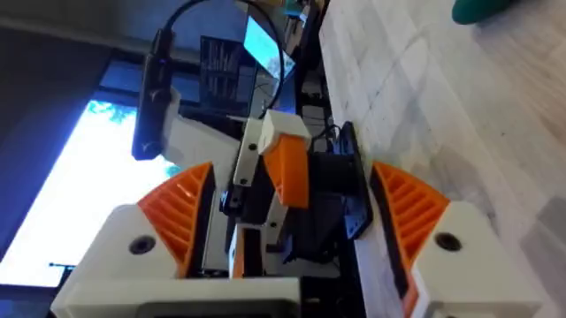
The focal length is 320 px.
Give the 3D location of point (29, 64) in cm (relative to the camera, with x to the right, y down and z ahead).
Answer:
(-237.1, -82.7, 297.8)

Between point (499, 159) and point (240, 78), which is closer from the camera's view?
point (499, 159)

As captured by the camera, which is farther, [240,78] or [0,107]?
[0,107]

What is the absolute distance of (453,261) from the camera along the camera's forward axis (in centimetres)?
10.1

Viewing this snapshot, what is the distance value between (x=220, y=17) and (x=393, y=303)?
3529 mm

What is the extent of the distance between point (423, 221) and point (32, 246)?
272.8 cm

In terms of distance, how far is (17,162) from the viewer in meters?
2.407

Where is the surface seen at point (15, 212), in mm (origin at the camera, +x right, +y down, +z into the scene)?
(-1846, 396, 2198)

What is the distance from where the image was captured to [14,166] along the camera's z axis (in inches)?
93.76

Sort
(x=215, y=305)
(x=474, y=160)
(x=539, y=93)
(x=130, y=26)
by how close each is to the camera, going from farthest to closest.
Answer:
(x=130, y=26) → (x=474, y=160) → (x=539, y=93) → (x=215, y=305)

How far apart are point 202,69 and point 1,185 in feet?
5.545

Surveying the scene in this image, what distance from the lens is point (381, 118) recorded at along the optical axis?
0.461 m

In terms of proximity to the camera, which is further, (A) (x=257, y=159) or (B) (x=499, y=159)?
(A) (x=257, y=159)

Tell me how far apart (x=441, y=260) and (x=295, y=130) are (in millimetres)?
177

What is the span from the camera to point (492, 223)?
25.3 cm

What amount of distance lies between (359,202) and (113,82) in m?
3.261

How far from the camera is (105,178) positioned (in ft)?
8.486

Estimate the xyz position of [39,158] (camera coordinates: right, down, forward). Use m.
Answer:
(-1.898, 0.032, 2.477)

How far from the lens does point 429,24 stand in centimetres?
37.6

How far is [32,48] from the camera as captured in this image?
3114 millimetres

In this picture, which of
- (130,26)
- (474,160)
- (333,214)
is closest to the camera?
(474,160)

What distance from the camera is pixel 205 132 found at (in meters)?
0.355

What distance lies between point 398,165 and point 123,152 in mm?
2831
